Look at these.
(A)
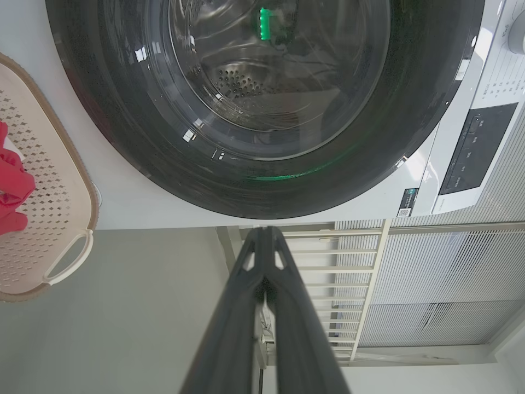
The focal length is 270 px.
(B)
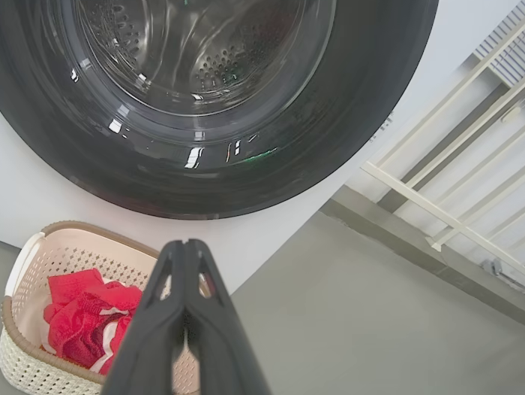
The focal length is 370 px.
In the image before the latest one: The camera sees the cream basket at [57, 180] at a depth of 441mm.
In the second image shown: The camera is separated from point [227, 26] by 446mm.
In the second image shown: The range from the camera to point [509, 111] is 1551mm.
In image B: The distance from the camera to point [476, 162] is 1653mm.
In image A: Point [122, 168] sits 438mm from the camera.
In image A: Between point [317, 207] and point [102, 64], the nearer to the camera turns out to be point [102, 64].
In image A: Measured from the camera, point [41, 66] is 372mm away.
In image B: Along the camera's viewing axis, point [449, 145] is 1580mm out.
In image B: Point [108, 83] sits 432mm from the camera.
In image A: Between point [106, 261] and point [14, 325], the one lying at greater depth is point [106, 261].
